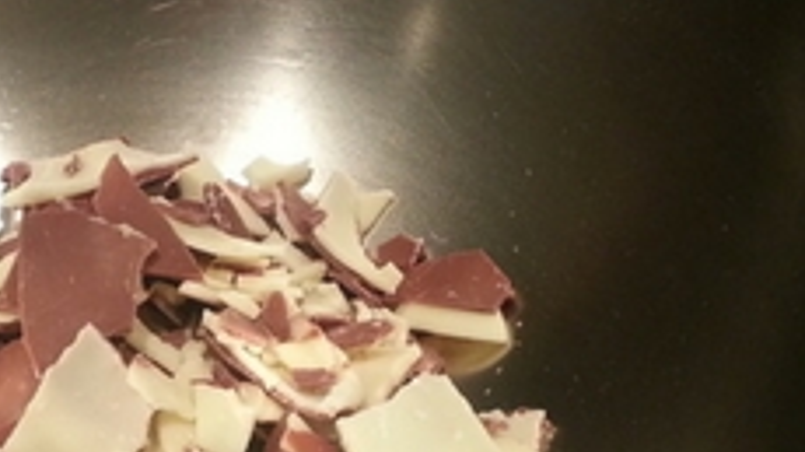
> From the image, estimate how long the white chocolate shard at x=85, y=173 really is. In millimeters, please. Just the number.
27
